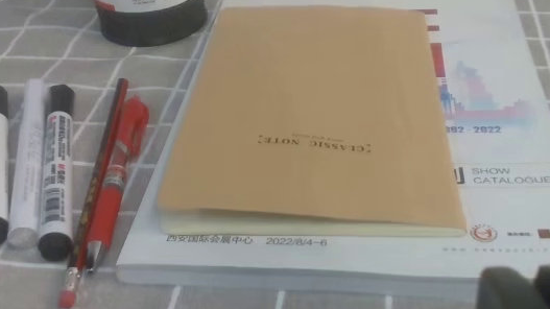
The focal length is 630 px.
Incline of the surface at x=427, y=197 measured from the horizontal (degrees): 9°
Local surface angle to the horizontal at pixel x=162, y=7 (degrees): 87°
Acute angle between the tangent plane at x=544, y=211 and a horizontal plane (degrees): 1°
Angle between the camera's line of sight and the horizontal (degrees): 37°
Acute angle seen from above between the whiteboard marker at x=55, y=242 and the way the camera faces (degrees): 10°
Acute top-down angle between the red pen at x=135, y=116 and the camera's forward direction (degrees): 5°
